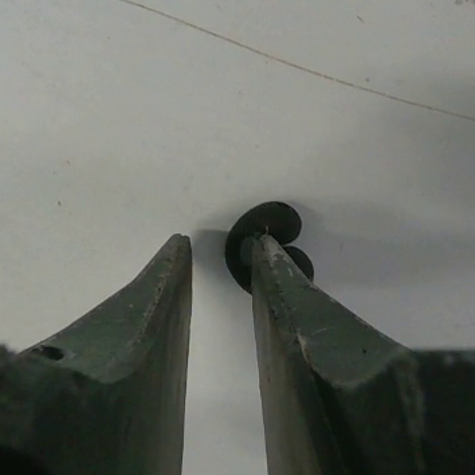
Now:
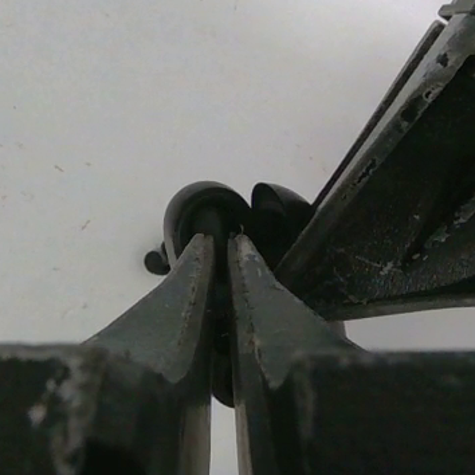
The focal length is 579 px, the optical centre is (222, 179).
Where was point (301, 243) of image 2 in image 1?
moved
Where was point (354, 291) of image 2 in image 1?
moved
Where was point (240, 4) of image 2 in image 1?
out of view
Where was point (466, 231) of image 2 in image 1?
moved
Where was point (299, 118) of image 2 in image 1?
out of view
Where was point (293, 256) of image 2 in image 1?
moved
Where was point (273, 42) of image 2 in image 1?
out of view
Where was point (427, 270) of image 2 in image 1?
moved
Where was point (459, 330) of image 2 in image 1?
out of view
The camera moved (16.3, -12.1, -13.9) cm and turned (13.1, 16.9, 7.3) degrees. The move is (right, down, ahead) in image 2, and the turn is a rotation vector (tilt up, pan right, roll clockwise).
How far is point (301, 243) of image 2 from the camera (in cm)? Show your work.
In image 1: it moved, so can't triangulate
Depth ≈ 13.6 cm
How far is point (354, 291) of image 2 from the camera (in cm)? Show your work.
In image 1: it moved, so can't triangulate
Depth ≈ 13.3 cm
